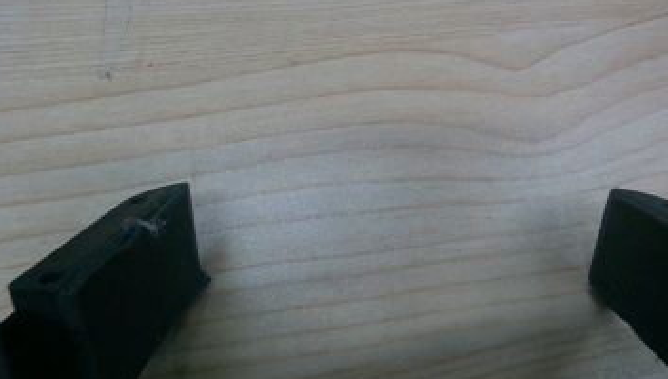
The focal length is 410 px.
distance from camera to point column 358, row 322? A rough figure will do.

9 cm.

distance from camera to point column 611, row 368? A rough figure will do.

8 cm.

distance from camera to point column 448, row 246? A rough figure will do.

10 cm.

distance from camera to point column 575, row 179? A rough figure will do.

10 cm.

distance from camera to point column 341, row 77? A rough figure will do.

12 cm.

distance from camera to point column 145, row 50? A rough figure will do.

12 cm.

